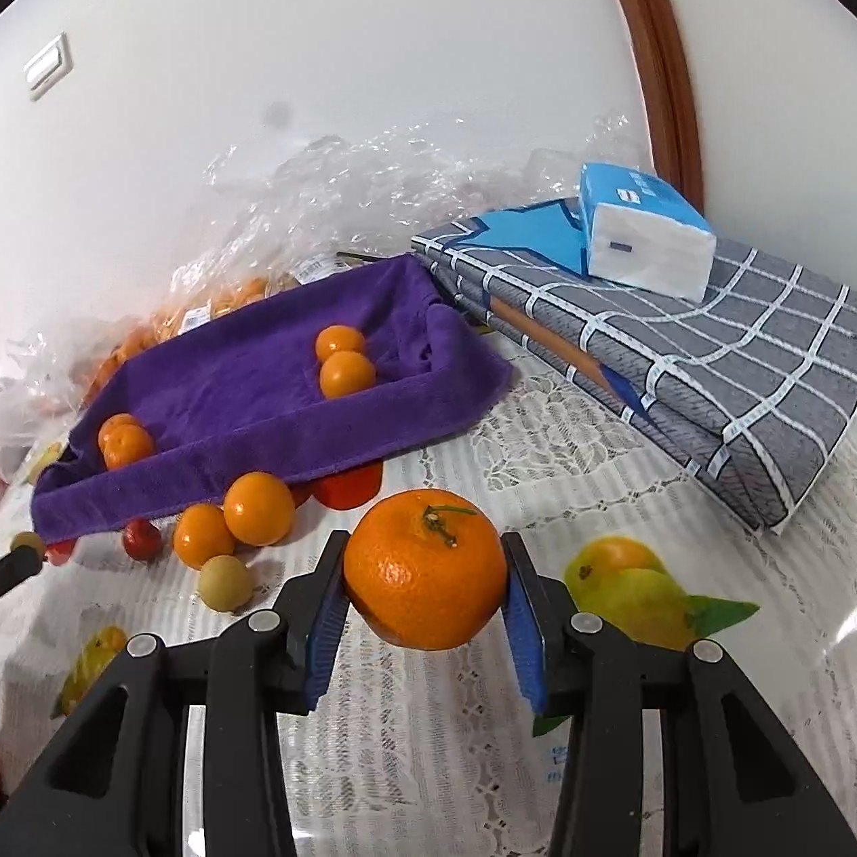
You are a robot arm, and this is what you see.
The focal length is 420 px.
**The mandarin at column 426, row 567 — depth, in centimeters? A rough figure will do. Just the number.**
9

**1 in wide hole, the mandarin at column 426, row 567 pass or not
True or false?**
false

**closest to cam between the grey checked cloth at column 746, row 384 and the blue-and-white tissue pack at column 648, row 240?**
grey checked cloth

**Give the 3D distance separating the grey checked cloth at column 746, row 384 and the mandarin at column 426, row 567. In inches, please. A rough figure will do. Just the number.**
7

